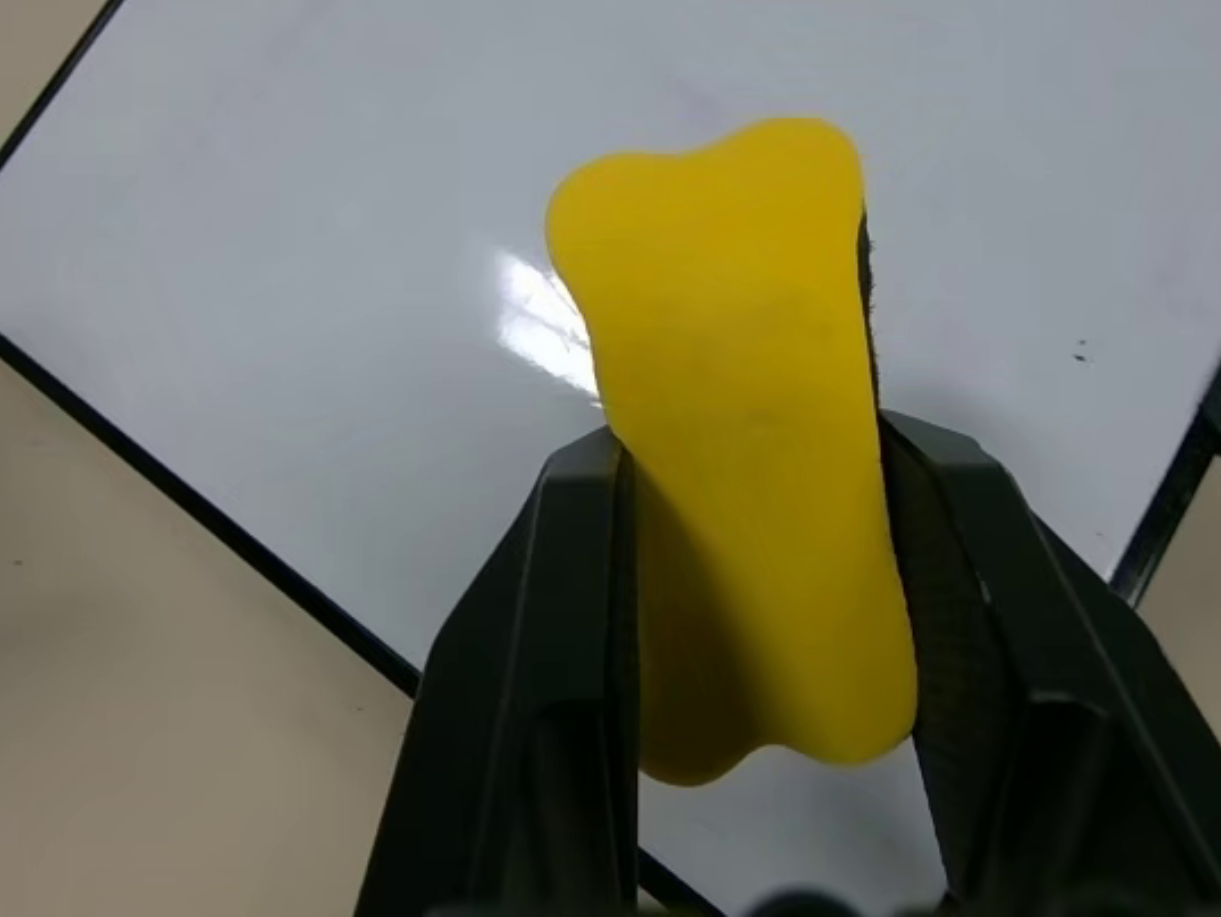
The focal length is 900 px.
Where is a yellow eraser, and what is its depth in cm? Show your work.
Location: (709, 259)
Opposite edges: (697, 150), (773, 742)
Span in the image = √((773 - 697)² + (742 - 150)²) = 597 px
Actual span ≈ 6.0 cm
Distance from the camera = focal length × actual span / span in the image = 900 × 6.0 / 597 = 9.0 cm
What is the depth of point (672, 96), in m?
0.153
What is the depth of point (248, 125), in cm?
18.1
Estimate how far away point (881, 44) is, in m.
0.146
